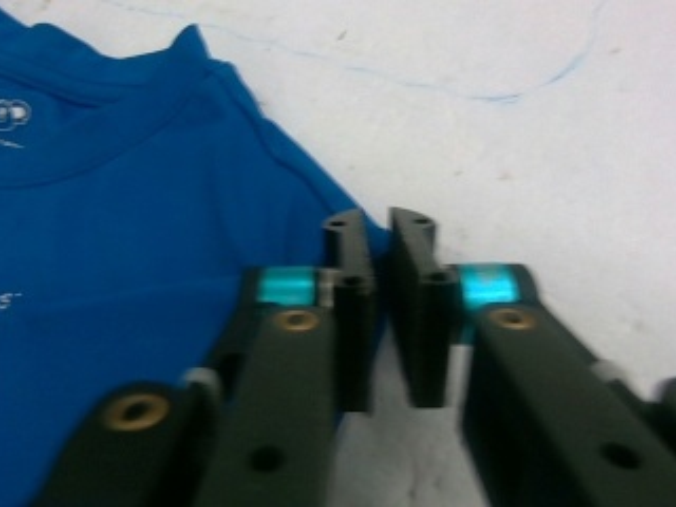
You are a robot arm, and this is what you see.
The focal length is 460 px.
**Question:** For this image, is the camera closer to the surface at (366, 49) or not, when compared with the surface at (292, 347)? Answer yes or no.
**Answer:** No.

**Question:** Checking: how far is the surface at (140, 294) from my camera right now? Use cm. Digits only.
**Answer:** 10.1

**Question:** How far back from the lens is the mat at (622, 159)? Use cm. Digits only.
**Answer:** 12.6

